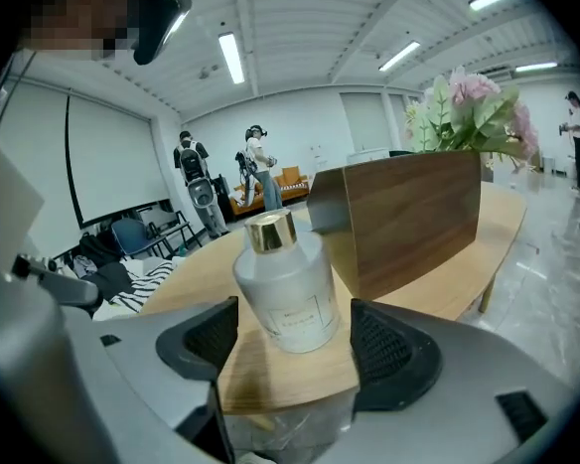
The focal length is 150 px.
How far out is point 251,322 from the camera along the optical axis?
0.482 ft

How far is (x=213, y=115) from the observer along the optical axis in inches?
113.55

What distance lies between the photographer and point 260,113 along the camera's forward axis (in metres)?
3.030

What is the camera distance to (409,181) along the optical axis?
9.4 cm

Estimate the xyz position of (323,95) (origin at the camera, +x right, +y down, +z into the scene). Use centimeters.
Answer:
(87.4, -353.8, 302.6)

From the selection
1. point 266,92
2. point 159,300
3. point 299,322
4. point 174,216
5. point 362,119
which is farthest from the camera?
point 362,119

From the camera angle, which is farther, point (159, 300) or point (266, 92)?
point (266, 92)

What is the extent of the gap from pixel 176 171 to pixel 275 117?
258.1cm

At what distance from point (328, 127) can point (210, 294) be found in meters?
4.307

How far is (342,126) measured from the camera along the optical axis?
334.4 centimetres

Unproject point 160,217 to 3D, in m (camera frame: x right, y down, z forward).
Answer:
(-1.913, -0.206, 1.803)

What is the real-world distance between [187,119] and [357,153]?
427.0 cm

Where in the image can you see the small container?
(285, 268)

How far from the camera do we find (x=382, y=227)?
4.11 inches

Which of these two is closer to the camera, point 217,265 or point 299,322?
point 299,322

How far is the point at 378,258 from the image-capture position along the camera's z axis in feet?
0.371

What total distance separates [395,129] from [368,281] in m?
5.484

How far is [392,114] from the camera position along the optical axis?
10.612 feet
